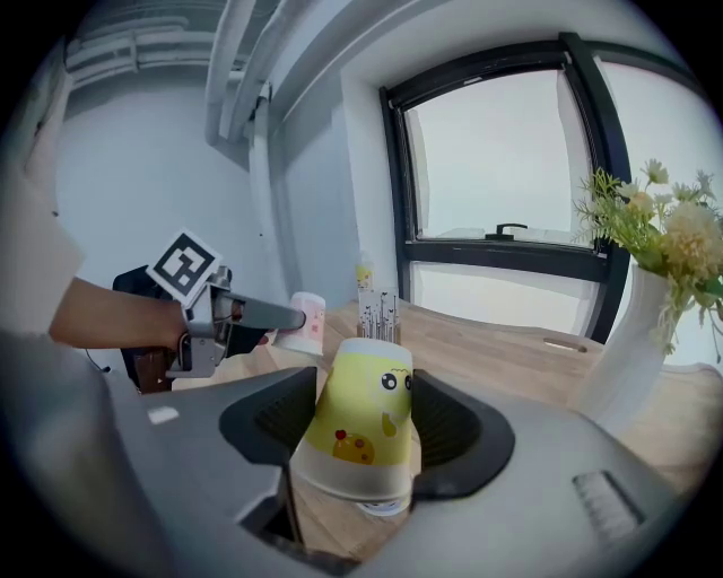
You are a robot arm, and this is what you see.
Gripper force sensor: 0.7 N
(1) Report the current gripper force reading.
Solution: 0.7 N
(2) Distance of pixel x=480, y=288 from the lens? (Unit: meters) No need to be exact.
Solution: ~0.68 meters.
(3) Compute the depth of the yellow cup at pixel x=364, y=408 in camera coordinates. (Unit: meters) No need to be exact.
Solution: ~0.07 meters.
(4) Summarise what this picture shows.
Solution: A fisheye view shows a gripper holding a cartoon-decorated cup above a wooden table, with another gripper holding a second cup, a vase of flowers and a window nearby.
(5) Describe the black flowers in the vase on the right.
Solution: The flowers in the vase aren't black; they are pale cream and yellowish with green foliage.
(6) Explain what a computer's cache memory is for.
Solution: Cache memory keeps frequently used data close to the processor so it can be accessed faster.
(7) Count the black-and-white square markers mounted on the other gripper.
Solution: There is one black-and-white square marker.
